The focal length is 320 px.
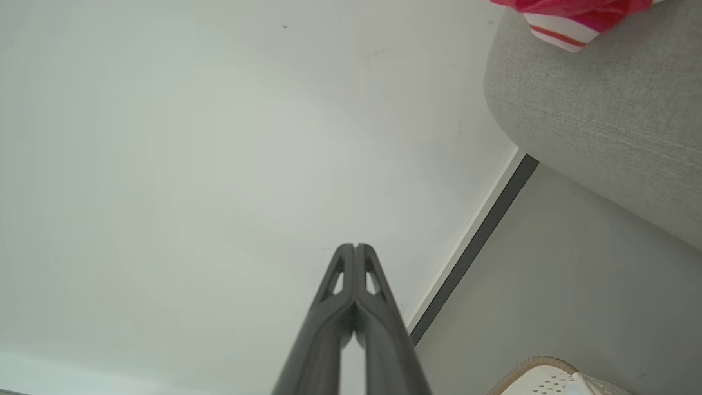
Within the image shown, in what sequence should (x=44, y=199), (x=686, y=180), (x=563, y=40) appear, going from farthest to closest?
(x=44, y=199), (x=563, y=40), (x=686, y=180)

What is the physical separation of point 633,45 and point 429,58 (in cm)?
44.3

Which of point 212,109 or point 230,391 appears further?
point 230,391

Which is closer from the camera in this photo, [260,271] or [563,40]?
[563,40]

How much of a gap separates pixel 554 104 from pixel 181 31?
58.1 cm

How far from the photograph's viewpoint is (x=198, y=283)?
77.4cm

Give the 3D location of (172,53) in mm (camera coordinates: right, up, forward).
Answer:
(-309, 248, 576)

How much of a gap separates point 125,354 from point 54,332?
187 millimetres

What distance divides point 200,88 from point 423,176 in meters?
0.47

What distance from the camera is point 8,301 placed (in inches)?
29.78

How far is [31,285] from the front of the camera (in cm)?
74.1

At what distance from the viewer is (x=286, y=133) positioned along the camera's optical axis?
64.3 centimetres

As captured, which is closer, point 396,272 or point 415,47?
point 415,47

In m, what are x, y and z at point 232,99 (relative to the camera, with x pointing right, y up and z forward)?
(-0.220, 0.180, 0.612)

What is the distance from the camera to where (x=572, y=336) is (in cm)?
49.5

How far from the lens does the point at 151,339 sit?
0.84m

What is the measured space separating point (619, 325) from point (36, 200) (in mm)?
1110

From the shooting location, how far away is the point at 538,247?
0.63 meters

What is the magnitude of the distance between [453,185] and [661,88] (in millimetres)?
541

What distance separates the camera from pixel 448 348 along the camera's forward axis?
77.7 centimetres

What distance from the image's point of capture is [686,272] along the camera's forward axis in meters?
0.38

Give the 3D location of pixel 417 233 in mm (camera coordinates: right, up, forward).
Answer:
(159, -88, 758)

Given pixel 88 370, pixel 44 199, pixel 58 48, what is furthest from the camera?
pixel 88 370
